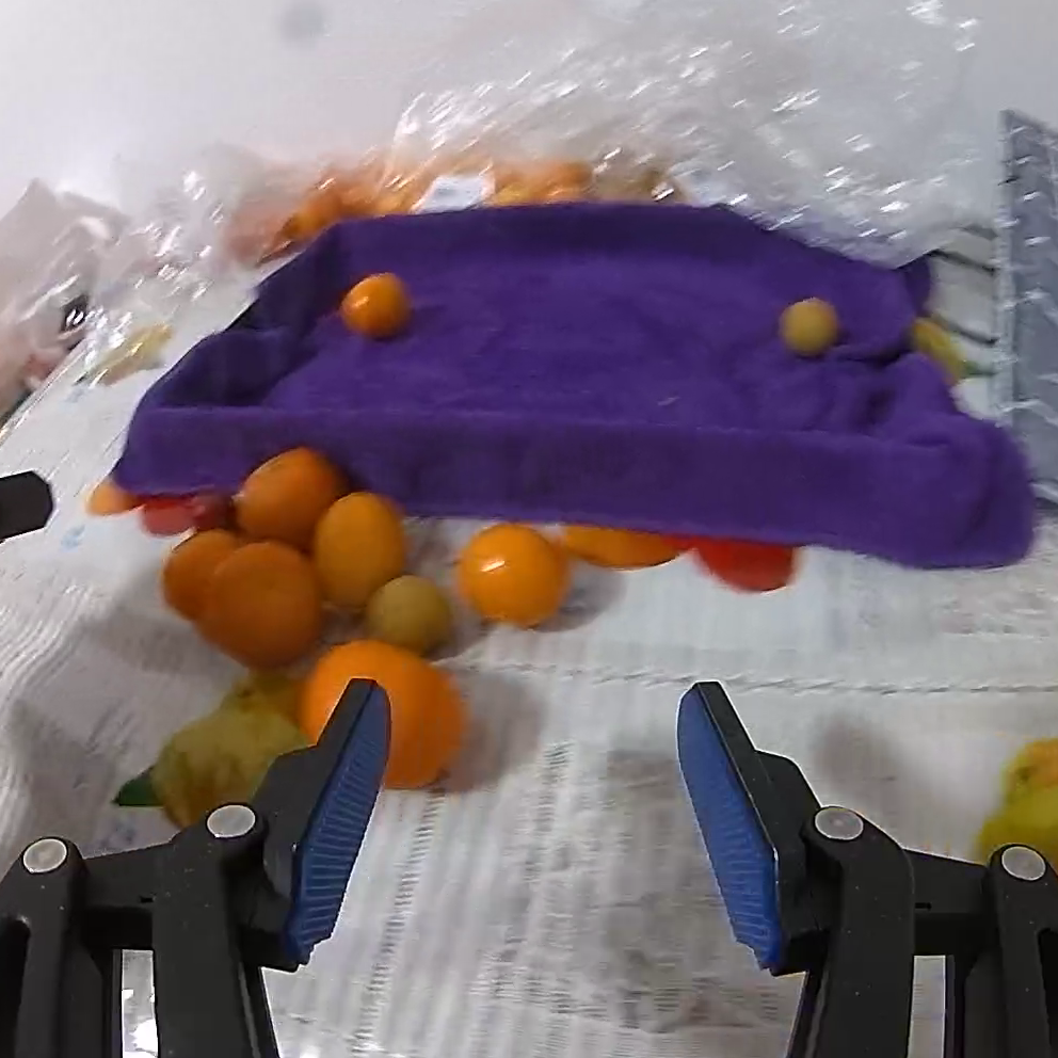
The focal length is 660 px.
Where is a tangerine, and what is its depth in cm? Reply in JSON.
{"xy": [263, 593], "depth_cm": 19.5}
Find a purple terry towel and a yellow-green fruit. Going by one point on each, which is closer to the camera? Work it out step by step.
Purple terry towel: pixel (583, 362), depth ≈ 29.5 cm
Yellow-green fruit: pixel (405, 612), depth ≈ 19.5 cm
Comparison: 19.5 < 29.5
Answer: yellow-green fruit
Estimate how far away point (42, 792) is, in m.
0.17
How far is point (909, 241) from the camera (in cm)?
27.1
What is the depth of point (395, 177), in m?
0.45
